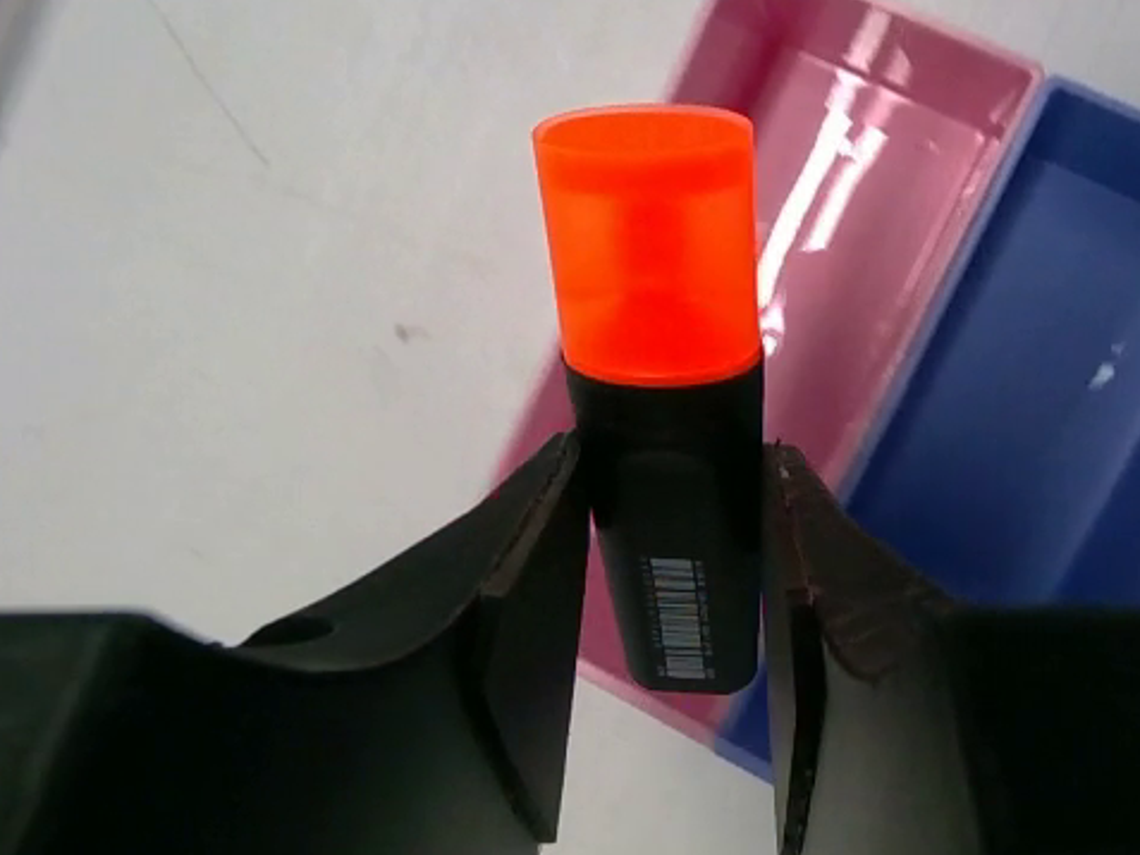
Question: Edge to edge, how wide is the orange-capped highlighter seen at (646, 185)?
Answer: 26 mm.

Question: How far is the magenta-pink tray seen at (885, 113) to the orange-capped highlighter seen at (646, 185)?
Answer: 177 mm.

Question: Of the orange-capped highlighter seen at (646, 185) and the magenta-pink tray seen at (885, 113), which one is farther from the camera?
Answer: The magenta-pink tray.

